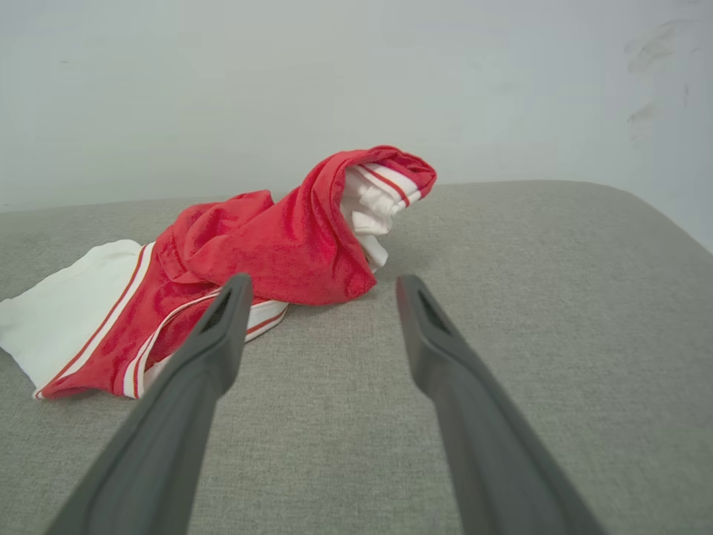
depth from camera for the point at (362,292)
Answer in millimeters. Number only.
275
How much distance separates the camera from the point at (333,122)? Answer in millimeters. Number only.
553
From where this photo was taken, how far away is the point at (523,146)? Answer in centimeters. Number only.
58.9
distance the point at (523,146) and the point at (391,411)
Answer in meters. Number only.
0.518
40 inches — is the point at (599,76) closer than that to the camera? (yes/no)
Yes.
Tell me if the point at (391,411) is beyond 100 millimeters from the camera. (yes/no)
Yes.
